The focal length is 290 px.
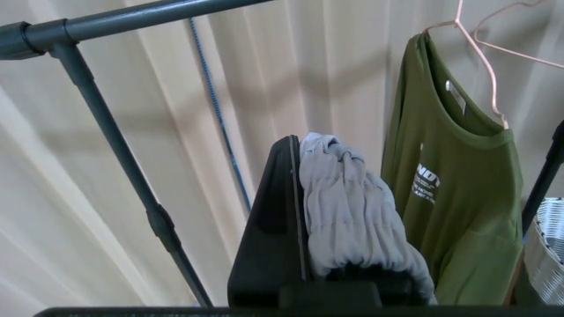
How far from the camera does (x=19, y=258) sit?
2.863 ft

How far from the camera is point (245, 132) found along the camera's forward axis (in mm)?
696

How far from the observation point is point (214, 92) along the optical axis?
24.50 inches

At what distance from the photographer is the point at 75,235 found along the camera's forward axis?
887 millimetres

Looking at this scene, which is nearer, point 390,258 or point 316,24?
point 390,258

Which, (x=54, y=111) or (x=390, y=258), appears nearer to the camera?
(x=390, y=258)

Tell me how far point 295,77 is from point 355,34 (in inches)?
6.40

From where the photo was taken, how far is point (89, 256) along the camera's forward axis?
94.6 cm

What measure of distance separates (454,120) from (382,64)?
28.6 centimetres

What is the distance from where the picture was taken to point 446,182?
1.480 feet

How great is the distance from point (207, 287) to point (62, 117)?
717 millimetres

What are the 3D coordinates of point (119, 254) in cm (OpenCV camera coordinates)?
(-50.9, 31.0, 92.3)

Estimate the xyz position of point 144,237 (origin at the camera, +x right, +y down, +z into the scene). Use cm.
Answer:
(-42.2, 24.9, 90.7)

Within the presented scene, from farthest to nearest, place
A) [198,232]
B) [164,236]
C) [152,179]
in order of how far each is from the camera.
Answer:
[198,232] > [152,179] > [164,236]

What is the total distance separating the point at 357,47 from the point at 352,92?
0.355 feet

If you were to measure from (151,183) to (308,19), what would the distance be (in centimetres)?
54.0

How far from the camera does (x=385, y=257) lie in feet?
0.24

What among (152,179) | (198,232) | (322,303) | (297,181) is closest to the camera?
(322,303)

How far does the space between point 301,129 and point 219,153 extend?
212mm

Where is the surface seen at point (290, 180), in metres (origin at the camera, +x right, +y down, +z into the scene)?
(0.004, 0.008, 0.103)

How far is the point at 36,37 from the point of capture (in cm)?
30.2

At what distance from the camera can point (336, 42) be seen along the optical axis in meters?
0.66
